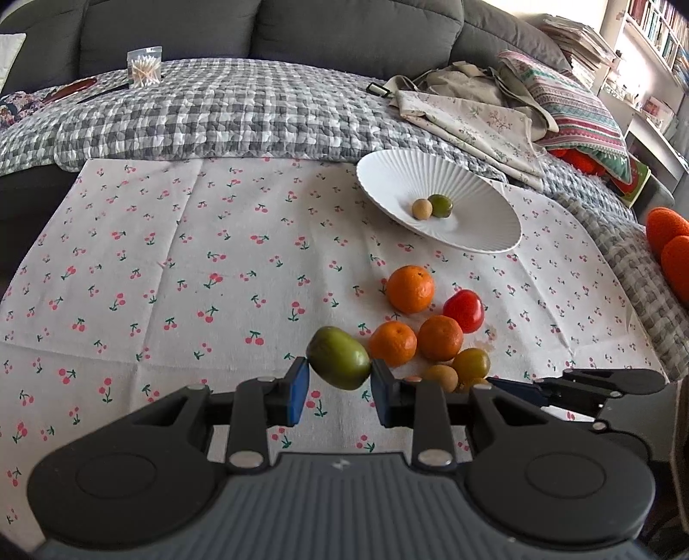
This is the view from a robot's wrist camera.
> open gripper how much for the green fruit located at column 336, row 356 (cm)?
3.2 cm.
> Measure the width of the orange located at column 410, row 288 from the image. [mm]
42 mm.
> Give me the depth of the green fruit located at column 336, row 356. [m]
0.145 m.
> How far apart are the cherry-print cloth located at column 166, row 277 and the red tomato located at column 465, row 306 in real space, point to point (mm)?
263 mm.
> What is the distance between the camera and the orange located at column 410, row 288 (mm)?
261 mm.
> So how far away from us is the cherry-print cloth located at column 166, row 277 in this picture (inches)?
10.0 in.
